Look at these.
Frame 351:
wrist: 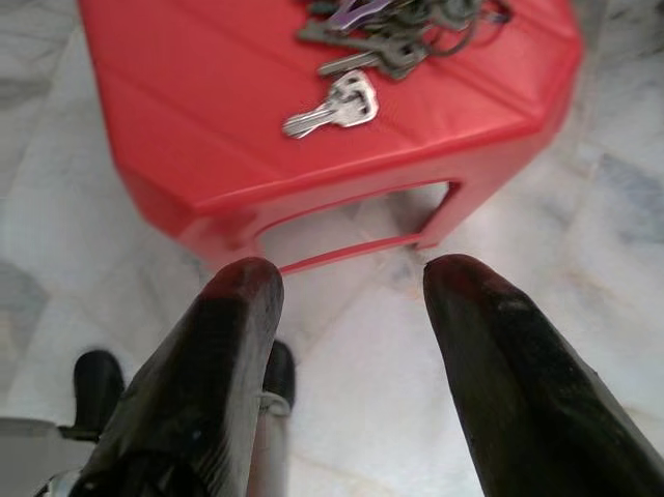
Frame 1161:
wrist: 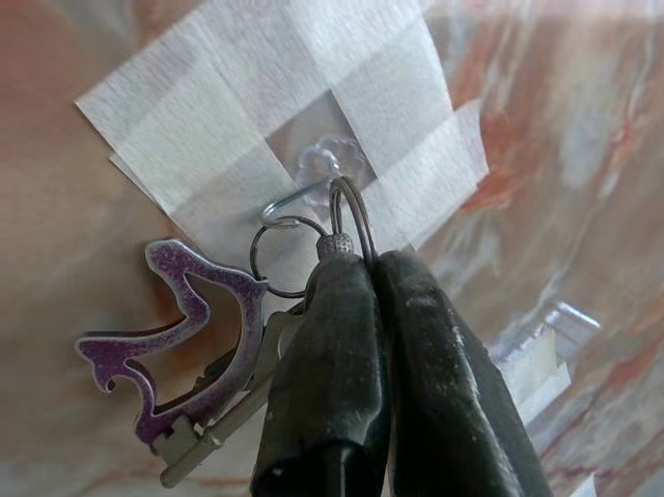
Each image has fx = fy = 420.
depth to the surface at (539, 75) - 5.9 inches
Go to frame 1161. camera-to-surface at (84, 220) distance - 4.2 inches
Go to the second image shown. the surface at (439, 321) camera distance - 2.6 inches
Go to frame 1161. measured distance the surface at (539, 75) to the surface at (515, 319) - 4.8 inches
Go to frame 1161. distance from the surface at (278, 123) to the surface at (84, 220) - 2.2 inches
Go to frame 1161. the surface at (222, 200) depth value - 4.7 inches
